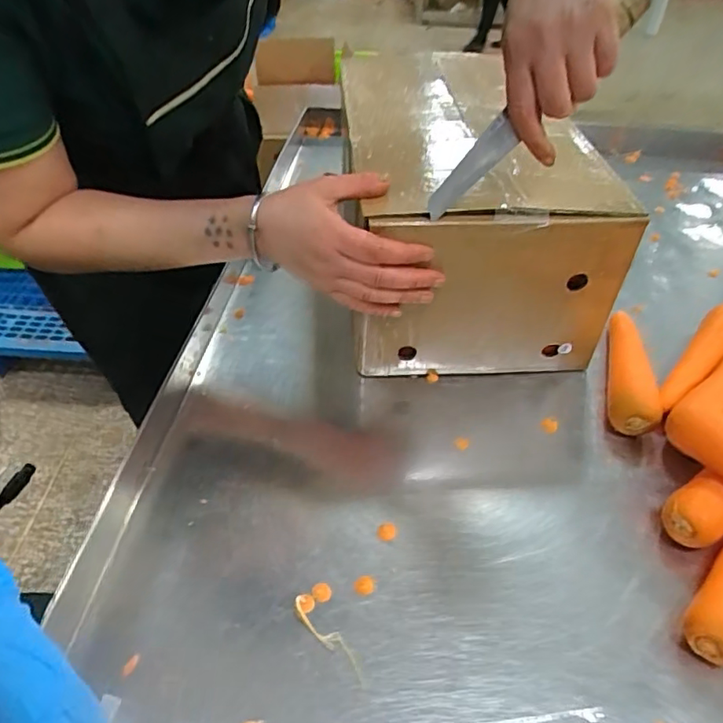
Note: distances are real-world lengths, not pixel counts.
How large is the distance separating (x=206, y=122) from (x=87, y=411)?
53.71 inches

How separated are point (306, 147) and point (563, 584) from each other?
825 millimetres

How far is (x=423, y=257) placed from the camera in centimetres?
45.0

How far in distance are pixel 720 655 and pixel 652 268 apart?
48.0 cm

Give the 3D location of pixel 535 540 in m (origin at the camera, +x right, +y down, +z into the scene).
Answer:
(0.134, 0.137, 0.438)

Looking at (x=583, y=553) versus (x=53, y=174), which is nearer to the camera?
(x=583, y=553)

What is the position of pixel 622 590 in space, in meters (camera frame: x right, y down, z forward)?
(0.189, 0.166, 0.413)

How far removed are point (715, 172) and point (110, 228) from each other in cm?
91.5

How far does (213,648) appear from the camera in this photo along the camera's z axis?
369 millimetres

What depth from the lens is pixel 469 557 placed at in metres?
0.424

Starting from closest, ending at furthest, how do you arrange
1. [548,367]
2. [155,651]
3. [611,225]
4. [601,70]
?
[155,651] < [601,70] < [611,225] < [548,367]

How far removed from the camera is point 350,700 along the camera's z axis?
35.3 cm

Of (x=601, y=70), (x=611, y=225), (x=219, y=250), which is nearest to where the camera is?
(x=601, y=70)

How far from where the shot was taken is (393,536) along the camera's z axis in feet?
1.427

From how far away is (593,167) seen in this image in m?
0.502

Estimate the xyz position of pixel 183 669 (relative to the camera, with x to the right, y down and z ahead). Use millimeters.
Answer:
(-112, 193, 357)

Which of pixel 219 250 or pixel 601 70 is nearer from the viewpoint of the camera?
pixel 601 70

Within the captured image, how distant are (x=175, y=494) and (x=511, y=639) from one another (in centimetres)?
27.4

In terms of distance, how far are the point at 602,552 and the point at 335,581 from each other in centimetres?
20.3

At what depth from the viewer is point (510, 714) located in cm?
34.7

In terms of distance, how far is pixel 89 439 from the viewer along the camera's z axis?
159.6 cm

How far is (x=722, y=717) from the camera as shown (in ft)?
1.158

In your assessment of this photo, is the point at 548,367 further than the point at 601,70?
Yes
